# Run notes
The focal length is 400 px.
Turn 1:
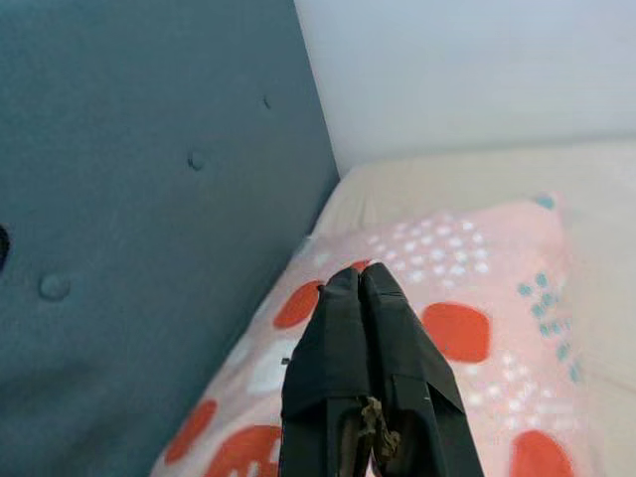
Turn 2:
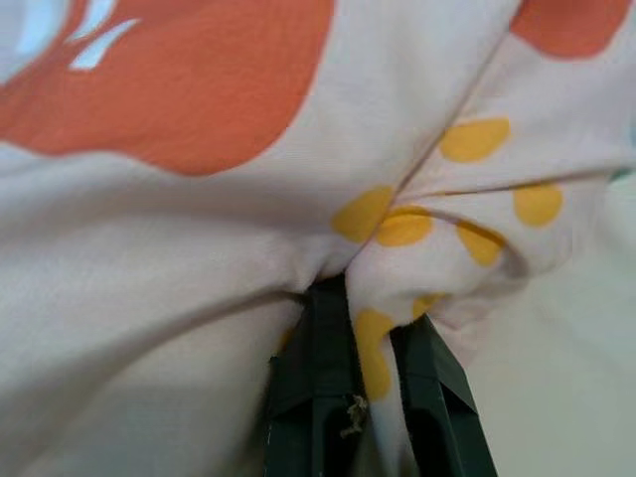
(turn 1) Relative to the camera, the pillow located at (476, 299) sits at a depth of thirty-six centimetres.
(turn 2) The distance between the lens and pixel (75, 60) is eight centimetres.
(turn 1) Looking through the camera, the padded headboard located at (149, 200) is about forty-one centimetres away.
